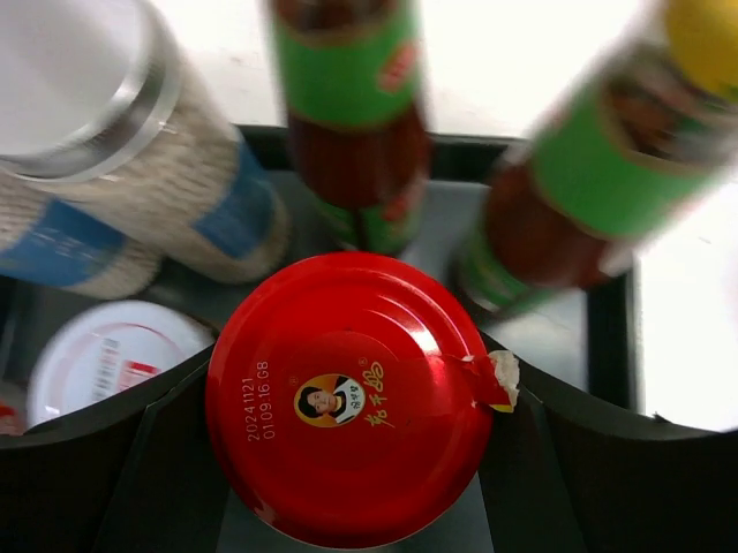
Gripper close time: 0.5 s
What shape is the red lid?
The red lid is round.
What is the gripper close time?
The gripper close time is 0.5 s.
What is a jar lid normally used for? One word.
Sealing
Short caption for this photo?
Red-lidded jar among bottles and containers
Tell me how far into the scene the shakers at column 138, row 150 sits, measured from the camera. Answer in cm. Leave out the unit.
11.6
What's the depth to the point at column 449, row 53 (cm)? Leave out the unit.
27.2
